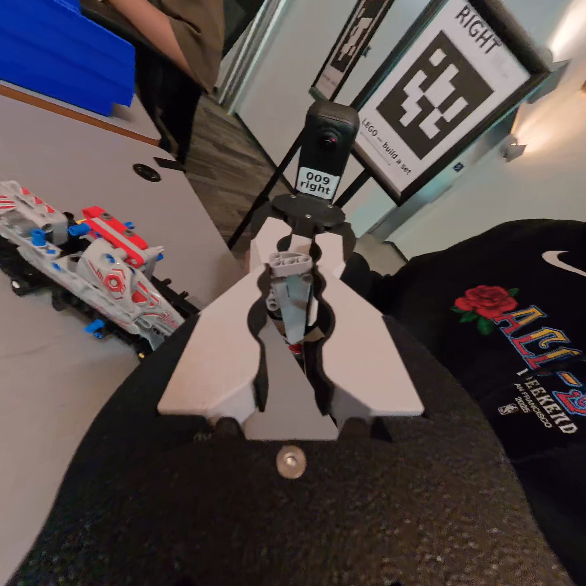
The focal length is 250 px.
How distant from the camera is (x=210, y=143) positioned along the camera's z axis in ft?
7.69

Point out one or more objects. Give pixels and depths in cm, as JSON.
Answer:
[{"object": "grey table", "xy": [47, 396], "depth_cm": 15.5}, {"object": "black sweatshirt", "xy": [475, 333], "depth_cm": 28.7}]

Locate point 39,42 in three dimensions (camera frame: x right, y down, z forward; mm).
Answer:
(-273, -270, 265)

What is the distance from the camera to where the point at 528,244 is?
1.009ft

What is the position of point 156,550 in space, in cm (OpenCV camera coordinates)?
(-2.2, 4.1, 3.9)

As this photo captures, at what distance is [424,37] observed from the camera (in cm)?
46.2

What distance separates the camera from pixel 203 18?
0.58 metres

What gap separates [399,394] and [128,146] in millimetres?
451

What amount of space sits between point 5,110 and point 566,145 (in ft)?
13.95

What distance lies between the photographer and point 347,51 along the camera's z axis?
0.65 m

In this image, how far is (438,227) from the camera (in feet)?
11.29

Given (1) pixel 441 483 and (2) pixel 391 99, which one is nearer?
(1) pixel 441 483

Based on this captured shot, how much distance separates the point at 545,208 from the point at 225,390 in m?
4.04

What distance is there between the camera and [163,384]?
0.227 ft

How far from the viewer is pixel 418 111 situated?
509 millimetres

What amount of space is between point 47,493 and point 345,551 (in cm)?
18.4

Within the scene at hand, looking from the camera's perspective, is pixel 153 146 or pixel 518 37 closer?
pixel 153 146
